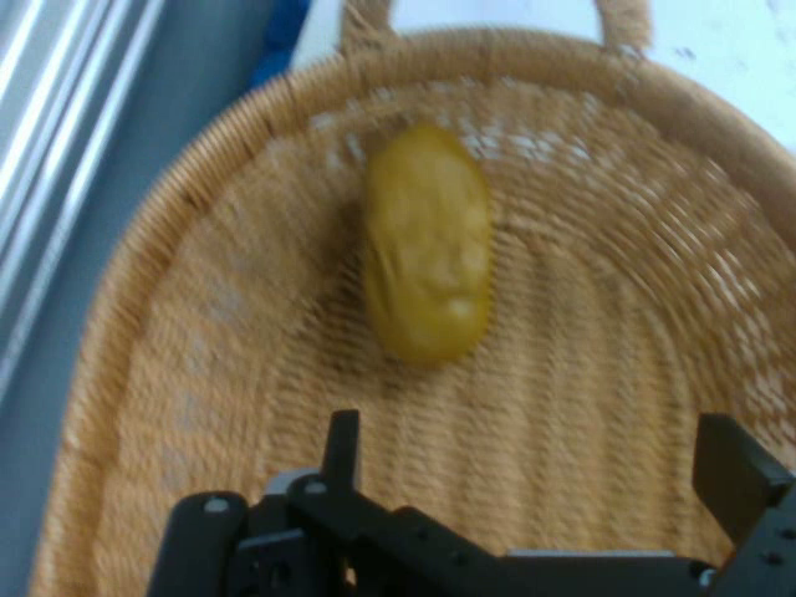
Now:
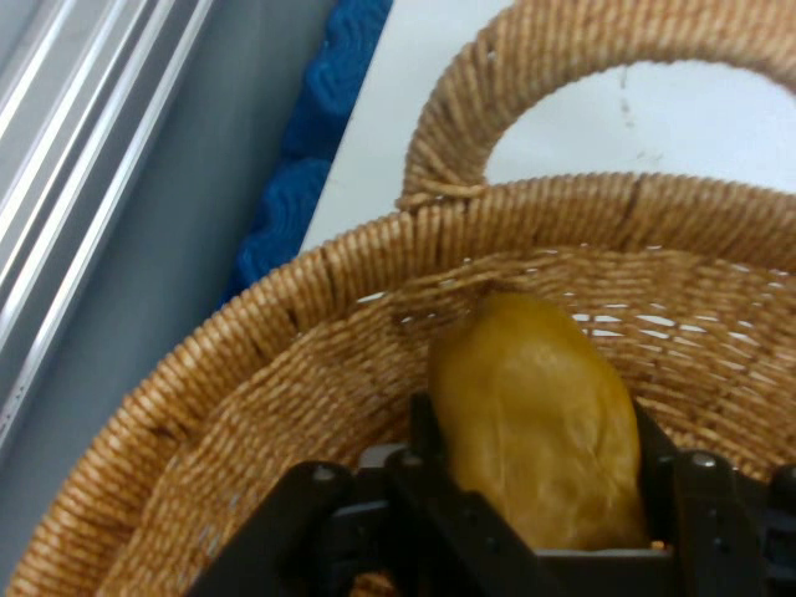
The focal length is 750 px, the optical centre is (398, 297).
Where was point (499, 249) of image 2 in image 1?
[406, 81]
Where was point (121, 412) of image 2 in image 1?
[162, 180]
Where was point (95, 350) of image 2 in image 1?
[115, 204]
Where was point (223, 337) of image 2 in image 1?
[224, 136]
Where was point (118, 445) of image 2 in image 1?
[163, 204]
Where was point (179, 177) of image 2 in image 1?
[178, 58]
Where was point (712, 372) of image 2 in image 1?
[556, 174]
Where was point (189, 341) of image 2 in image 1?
[201, 136]
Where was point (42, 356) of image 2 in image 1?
[78, 200]
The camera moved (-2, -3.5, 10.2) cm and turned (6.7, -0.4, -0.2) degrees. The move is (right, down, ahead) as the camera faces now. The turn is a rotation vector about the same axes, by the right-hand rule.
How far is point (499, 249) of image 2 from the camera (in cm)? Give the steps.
Match in image 1: (406, 81)
Lens distortion: small
With the camera's turn undone = (406, 81) rotated by (-6.7, 0.4, 0.2) degrees = (412, 173)
Parallax in x = 412 - 499 = -87 px
Pixels from centre = 412 - 398 = 14 px
Depth = (focal length * move right - pixels from centre * move ahead) / parallax = (750 * (-2) - 14 * 10.2) / (-87) = (-1500 - 142.8) / (-87) = -1642.8 / (-87) = 18.9 cm
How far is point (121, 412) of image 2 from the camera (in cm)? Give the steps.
Match in image 1: (162, 180)
Lens distortion: small
With the camera's turn undone = (162, 180) rotated by (-6.7, 0.4, 0.2) degrees = (171, 268)
Parallax in y = 268 - 412 = -144 px
Pixels from centre = 268 - 297 = -29 px
Depth = (focal length * move down - pixels from centre * move ahead) / parallax = (750 * (-3.5) - (-29) * 10.2) / (-144) = (-2625 - (-295.8)) / (-144) = -2329.2 / (-144) = 16.2 cm
